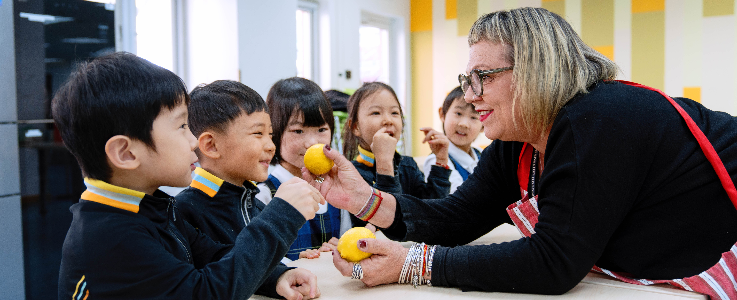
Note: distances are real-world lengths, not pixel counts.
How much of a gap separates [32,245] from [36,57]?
1.02 meters

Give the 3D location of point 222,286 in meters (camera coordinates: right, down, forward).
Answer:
(-0.25, 0.24, 0.82)

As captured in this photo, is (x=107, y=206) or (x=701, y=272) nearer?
(x=107, y=206)

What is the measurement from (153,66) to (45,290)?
2423mm

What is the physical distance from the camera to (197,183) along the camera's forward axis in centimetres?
128

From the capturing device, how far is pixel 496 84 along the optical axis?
3.95 feet

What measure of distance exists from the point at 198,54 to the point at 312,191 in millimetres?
3679

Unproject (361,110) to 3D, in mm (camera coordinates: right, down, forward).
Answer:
(-38, -203, 2441)

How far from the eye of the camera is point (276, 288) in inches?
39.9

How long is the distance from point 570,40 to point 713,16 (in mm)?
5474

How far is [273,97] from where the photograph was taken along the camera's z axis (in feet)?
6.50

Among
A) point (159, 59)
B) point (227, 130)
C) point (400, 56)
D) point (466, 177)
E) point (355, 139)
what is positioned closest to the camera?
point (227, 130)

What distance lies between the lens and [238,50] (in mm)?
4105

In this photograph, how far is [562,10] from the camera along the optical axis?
19.9 ft

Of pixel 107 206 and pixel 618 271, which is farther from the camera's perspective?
pixel 618 271

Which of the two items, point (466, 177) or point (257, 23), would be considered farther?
point (257, 23)

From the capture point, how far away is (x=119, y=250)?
0.78 m

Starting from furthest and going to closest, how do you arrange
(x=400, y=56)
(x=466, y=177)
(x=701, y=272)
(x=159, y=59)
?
1. (x=400, y=56)
2. (x=159, y=59)
3. (x=466, y=177)
4. (x=701, y=272)

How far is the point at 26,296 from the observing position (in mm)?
2619

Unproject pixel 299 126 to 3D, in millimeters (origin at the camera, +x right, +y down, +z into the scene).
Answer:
(-279, -95, 1918)

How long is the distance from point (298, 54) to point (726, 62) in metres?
4.83

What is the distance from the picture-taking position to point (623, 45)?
575 cm

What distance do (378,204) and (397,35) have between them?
6.00 meters
